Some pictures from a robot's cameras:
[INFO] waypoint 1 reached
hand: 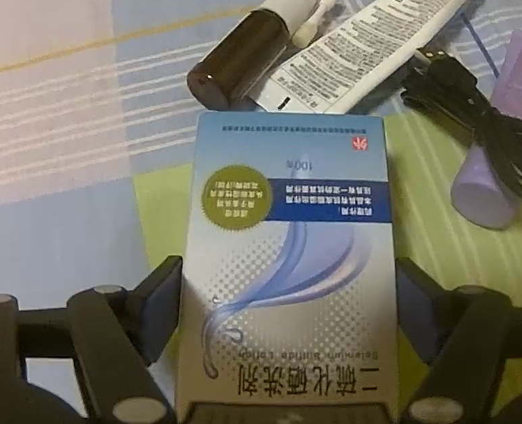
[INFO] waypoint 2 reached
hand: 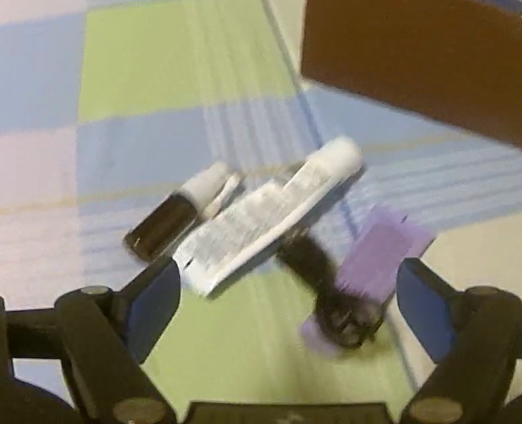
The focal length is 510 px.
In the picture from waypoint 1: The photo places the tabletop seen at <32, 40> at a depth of 23.2 cm.
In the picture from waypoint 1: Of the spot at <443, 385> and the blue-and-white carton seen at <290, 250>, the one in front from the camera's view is the spot at <443, 385>.
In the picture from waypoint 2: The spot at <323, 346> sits 27.6 cm from the camera.
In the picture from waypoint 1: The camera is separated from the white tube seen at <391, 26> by 21.5 cm.
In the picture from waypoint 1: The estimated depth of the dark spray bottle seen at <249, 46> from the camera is 20.1 cm.
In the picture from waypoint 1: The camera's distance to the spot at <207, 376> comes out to 13.3 cm.
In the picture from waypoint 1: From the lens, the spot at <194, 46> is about 22.7 cm away.
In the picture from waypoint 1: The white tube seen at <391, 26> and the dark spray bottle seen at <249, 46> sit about 6.8 cm from each other.
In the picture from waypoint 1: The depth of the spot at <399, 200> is 19.7 cm.
